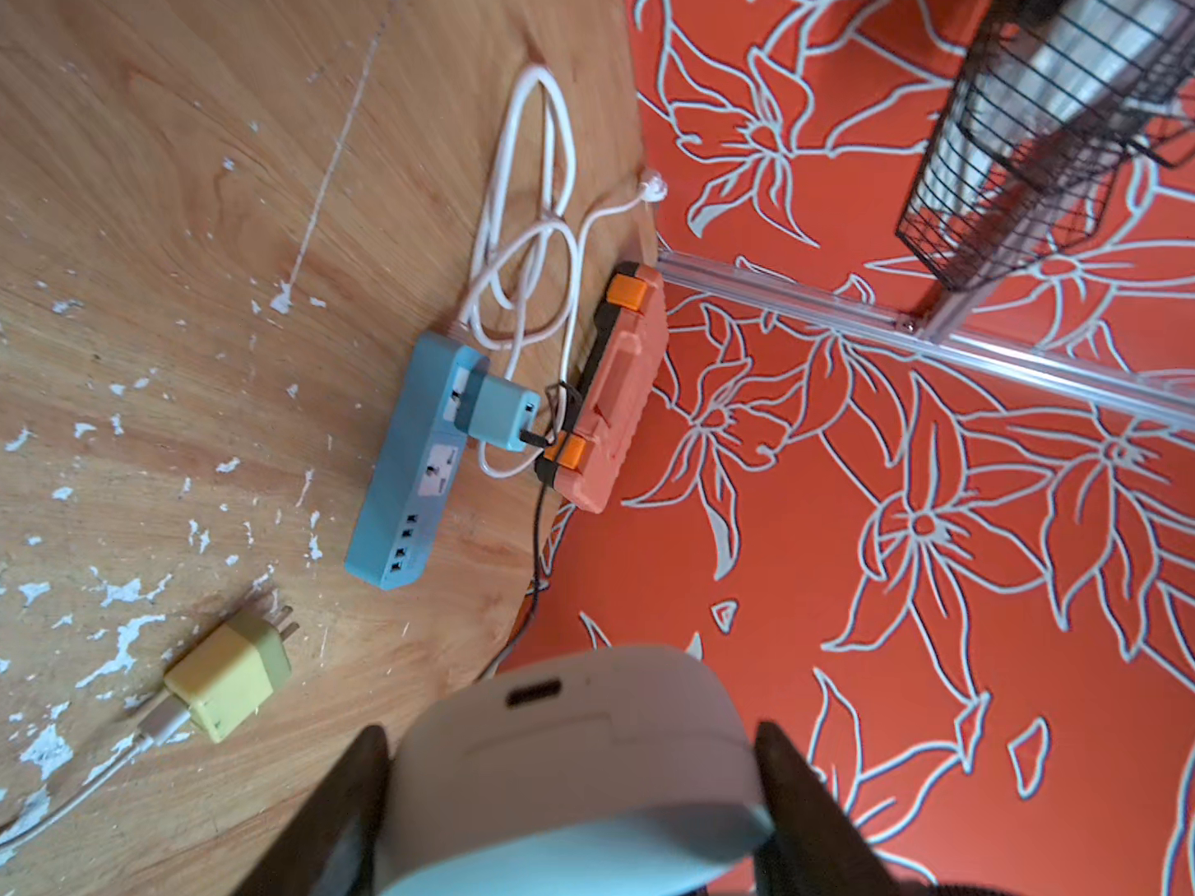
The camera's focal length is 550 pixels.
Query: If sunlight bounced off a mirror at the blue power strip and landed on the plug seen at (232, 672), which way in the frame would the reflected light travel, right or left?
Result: left
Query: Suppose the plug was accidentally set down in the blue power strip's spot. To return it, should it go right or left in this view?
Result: left
